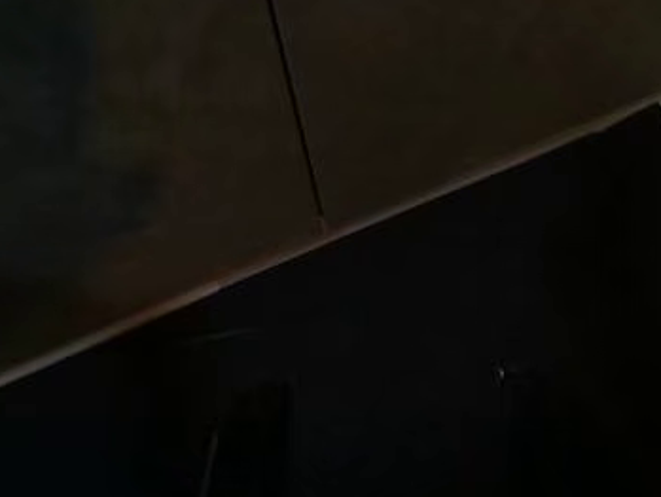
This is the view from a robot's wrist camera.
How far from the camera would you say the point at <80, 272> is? ~56.7 centimeters
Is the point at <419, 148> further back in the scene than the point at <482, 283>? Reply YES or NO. NO
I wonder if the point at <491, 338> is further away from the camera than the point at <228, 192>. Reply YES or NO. YES
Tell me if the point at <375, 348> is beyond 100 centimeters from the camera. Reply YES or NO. NO
